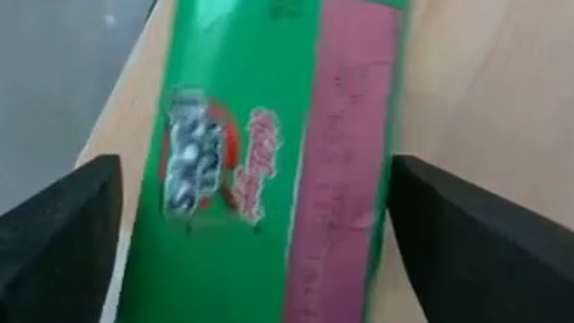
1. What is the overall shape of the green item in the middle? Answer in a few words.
A long rectangle
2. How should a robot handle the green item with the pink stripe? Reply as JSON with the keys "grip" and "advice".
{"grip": "gentle", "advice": "Hold it by its two long sides and avoid squeezing hard enough to crush it."}
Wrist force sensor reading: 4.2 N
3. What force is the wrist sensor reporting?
The wrist sensor is reporting a force of 4.2 N.
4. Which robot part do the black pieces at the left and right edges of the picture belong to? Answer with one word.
Gripper
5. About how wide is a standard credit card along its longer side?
A standard credit card is about 8.6 centimetres along its longer side.
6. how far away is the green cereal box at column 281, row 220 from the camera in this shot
87 millimetres.
